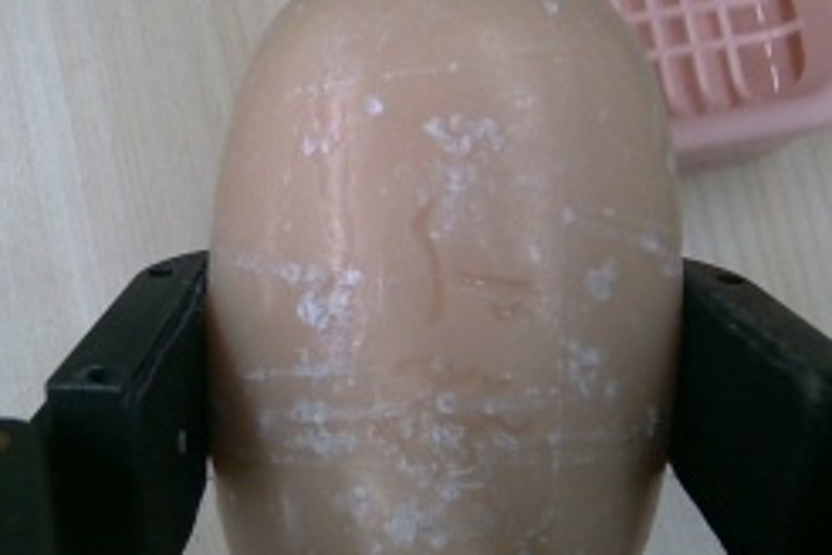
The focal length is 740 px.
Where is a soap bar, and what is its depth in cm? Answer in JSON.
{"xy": [444, 272], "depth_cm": 7.2}
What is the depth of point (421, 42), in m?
0.07
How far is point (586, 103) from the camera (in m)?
0.08
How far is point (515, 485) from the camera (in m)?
0.07
